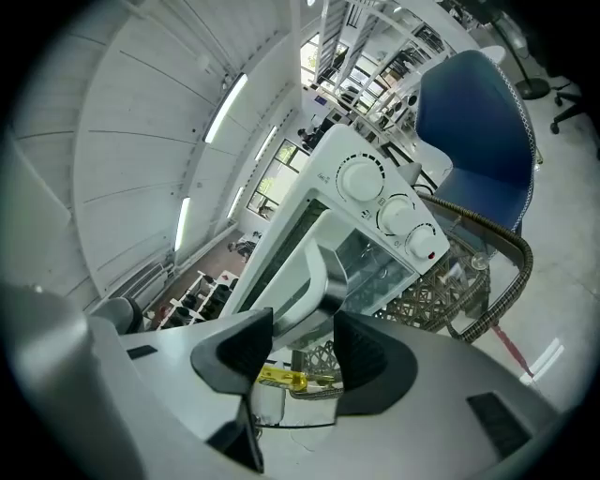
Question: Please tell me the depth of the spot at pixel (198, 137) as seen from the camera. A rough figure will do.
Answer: 1.8 m.

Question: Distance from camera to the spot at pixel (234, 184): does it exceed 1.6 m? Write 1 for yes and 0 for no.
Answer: 1

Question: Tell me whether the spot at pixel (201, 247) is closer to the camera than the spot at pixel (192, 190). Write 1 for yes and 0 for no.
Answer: 0

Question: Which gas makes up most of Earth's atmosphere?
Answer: Nitrogen gas

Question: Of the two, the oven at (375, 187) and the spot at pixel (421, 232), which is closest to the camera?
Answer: The oven at (375, 187).

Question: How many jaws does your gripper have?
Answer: Two jaws

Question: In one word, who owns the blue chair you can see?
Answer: Unknown

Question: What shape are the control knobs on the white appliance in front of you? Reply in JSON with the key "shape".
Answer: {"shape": "round"}

